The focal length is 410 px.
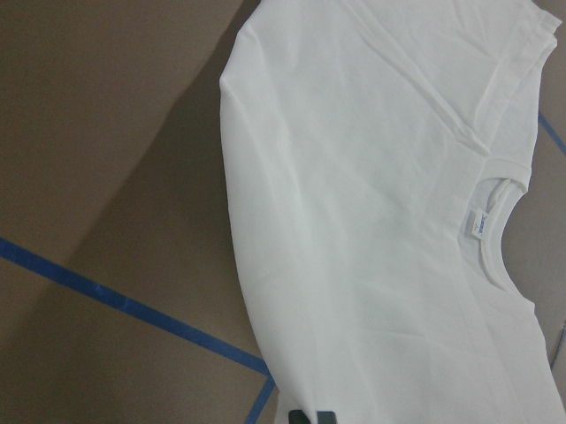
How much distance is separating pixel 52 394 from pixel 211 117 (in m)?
0.22

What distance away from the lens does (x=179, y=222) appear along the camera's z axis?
300mm

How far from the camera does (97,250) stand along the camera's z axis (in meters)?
0.28

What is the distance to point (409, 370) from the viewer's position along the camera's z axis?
0.38 metres

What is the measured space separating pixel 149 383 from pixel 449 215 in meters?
0.32

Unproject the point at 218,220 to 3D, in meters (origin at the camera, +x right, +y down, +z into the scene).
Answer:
(-0.049, 0.005, 0.313)

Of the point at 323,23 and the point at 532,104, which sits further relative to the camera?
the point at 532,104

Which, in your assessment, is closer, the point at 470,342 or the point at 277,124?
the point at 277,124

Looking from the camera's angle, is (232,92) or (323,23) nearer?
(232,92)

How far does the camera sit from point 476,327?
0.44 meters

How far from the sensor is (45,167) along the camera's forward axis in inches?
10.19

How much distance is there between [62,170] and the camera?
263mm

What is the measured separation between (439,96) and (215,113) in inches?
9.38

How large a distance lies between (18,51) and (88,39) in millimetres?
42

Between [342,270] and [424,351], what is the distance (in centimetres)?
11.8

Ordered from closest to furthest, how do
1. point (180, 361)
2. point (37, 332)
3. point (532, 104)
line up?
1. point (37, 332)
2. point (180, 361)
3. point (532, 104)

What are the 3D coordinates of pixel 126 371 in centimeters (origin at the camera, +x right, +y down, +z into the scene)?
(-11.0, 11.0, 28.8)

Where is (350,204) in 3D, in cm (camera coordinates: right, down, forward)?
(6.0, -0.9, 36.5)

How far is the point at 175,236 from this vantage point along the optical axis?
29.8cm

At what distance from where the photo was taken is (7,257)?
0.25 metres

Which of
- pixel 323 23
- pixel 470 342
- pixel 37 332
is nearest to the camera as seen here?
pixel 37 332

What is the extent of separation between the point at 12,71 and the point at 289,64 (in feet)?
0.63

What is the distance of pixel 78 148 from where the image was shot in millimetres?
267
